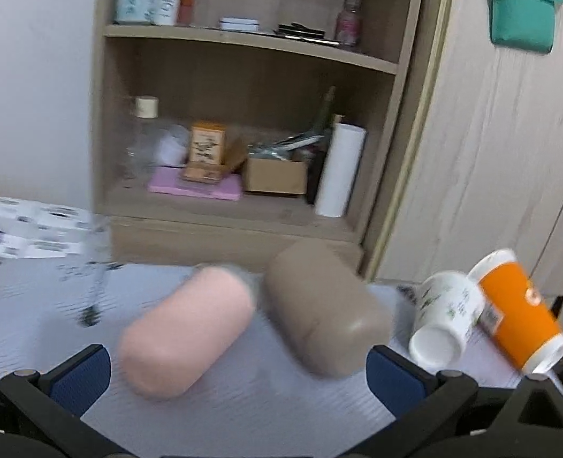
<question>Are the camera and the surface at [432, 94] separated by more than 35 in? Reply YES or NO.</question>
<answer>NO</answer>
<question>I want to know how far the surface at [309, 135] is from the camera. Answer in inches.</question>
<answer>33 in</answer>
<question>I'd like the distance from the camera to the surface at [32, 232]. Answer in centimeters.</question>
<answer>73 cm</answer>
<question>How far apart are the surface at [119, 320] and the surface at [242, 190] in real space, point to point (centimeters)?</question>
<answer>49 cm</answer>
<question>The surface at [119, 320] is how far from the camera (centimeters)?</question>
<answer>30 cm</answer>
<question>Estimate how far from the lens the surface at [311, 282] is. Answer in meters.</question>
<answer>0.30 m</answer>
